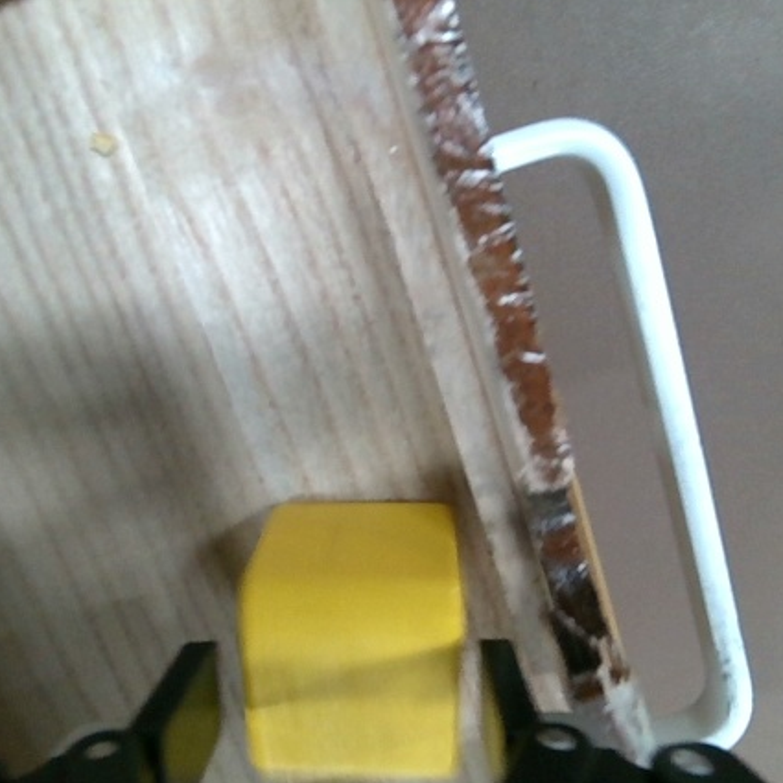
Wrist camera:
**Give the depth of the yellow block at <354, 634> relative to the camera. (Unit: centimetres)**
14.8

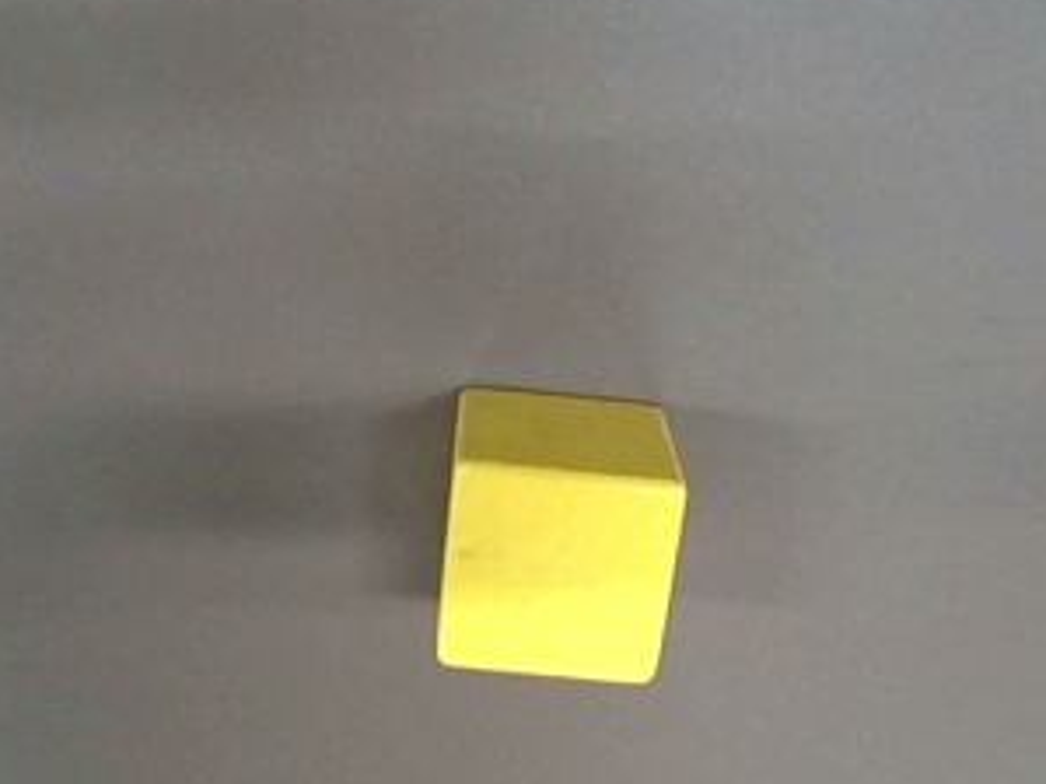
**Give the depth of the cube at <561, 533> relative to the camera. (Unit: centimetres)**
28.1

